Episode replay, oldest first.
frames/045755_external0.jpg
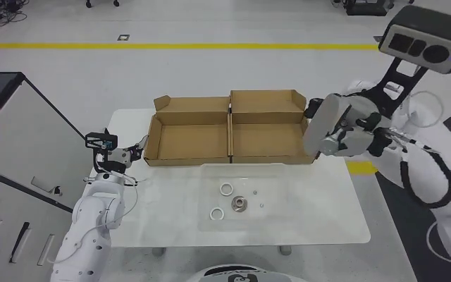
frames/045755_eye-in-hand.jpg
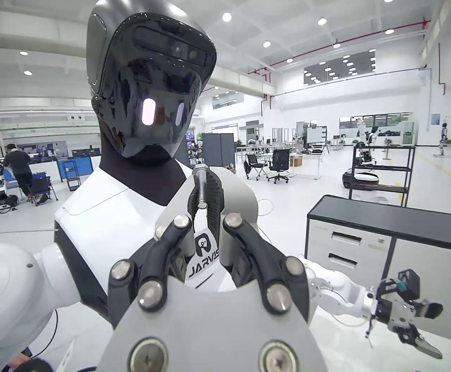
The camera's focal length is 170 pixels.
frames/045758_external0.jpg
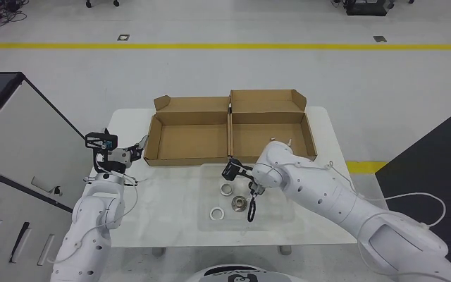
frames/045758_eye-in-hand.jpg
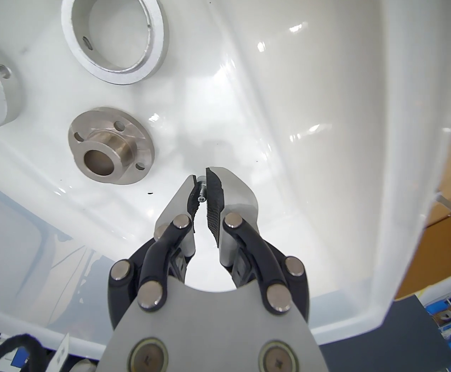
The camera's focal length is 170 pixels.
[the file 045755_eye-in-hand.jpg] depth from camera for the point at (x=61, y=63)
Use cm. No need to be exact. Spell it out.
Three hundred twenty-nine centimetres.

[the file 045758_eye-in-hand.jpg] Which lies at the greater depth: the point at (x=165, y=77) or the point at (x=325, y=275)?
The point at (x=325, y=275).

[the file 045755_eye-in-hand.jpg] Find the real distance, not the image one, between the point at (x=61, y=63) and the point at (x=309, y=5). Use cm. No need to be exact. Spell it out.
Five hundred thirty-nine centimetres.

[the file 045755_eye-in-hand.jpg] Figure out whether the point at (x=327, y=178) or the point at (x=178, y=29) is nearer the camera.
The point at (x=178, y=29).

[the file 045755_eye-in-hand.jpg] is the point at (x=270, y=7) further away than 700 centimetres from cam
No.

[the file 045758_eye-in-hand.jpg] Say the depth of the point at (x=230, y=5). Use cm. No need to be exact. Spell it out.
Eight centimetres.

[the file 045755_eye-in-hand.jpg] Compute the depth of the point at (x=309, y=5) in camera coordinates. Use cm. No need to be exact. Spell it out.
Three hundred centimetres.

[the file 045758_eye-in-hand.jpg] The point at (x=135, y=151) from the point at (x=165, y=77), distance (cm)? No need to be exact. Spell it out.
Five centimetres.

